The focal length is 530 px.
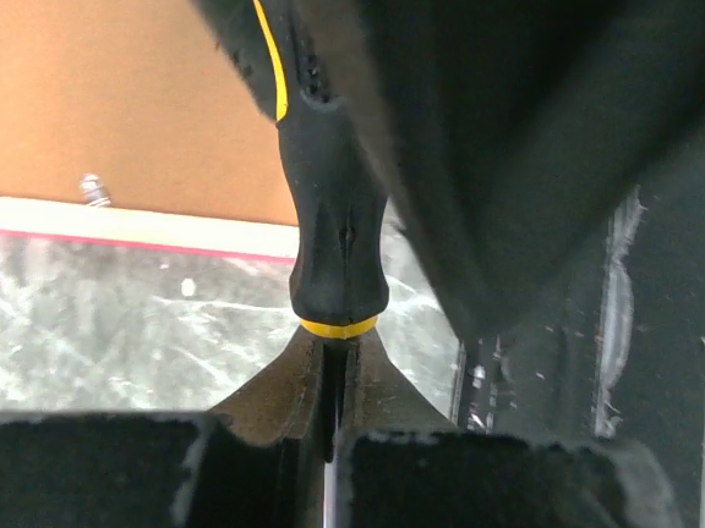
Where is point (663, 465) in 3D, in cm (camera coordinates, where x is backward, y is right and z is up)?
(-24.7, 15.0, -9.7)

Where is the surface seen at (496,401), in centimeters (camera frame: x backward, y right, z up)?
(-25.3, 7.0, -6.6)

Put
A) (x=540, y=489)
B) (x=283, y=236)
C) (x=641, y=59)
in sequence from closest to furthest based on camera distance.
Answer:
(x=540, y=489) → (x=641, y=59) → (x=283, y=236)

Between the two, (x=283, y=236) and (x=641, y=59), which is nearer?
(x=641, y=59)

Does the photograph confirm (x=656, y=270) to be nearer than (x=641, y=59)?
No

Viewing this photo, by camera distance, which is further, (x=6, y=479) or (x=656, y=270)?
(x=656, y=270)

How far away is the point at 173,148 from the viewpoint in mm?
253

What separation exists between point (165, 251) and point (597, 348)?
216 millimetres

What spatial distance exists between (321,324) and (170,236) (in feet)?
0.51

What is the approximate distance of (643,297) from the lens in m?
0.26

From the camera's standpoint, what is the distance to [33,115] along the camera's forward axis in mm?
252

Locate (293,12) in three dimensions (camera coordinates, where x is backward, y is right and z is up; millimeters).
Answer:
(-75, -8, 36)

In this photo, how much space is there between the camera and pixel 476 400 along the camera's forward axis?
25.3 centimetres

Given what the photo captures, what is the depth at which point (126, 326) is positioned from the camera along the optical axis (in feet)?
0.82

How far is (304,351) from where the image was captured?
110mm

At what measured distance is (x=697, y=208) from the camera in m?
0.27

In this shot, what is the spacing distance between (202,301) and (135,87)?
0.356 feet

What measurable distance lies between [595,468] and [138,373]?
24.7 centimetres

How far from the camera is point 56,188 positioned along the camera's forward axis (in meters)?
0.25

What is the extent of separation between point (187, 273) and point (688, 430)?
0.835 feet

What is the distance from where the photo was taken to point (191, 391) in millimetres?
247

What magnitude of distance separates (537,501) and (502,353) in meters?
0.24

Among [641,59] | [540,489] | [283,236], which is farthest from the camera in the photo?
[283,236]
